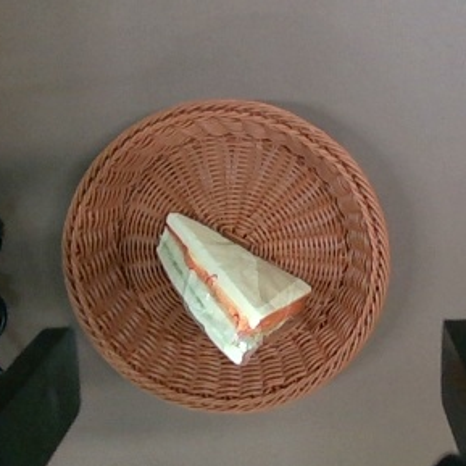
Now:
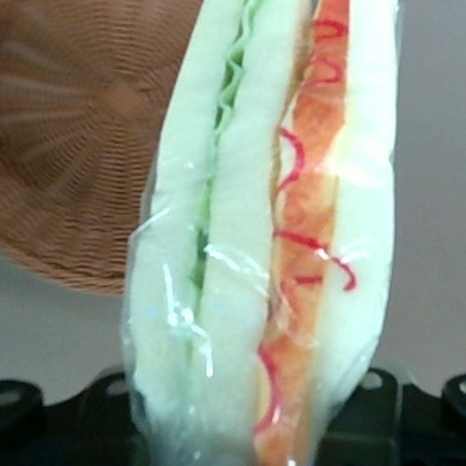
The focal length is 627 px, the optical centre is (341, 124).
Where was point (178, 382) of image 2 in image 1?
moved
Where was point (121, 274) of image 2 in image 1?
[279, 386]
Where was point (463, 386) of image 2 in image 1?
on the gripper
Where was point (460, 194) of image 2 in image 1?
out of view
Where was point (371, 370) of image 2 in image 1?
on the gripper
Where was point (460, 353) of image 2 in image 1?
out of view
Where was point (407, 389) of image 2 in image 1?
on the gripper
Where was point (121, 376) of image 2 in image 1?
on the gripper
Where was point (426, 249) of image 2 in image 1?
out of view
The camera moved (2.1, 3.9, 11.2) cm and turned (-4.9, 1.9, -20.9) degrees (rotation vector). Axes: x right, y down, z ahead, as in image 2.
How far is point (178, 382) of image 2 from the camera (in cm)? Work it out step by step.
Same point in image 1: it moved, so can't triangulate
Estimated depth ≈ 9.9 cm
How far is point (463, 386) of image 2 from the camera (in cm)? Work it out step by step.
Same point in image 1: it moves with the camera, so can't triangulate
Estimated depth ≈ 11.1 cm
